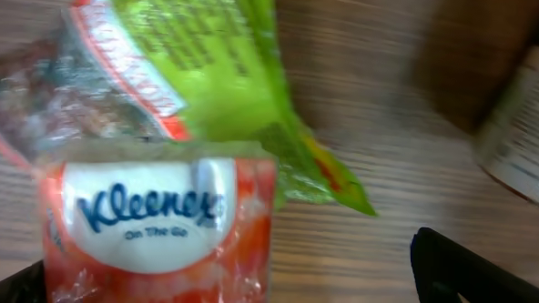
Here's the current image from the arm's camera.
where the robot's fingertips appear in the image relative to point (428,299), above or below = Above.
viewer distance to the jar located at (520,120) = 12 cm.
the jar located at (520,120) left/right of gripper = Right.
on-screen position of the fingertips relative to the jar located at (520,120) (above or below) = Below.
